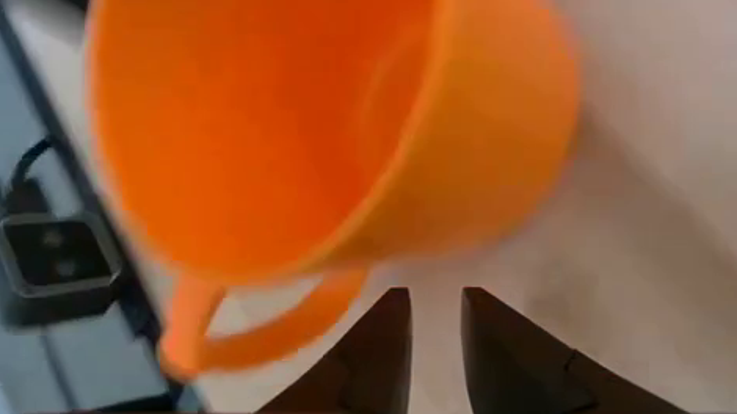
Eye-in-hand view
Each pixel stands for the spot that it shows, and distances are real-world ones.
1. distance point (499, 0) and point (620, 82)
Round it.
7 centimeters
2. Where in the image do you see the handle, and how far from the camera (in centimeters)?
(250, 341), 13 centimeters
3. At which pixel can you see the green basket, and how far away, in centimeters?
I can't spot any green basket.
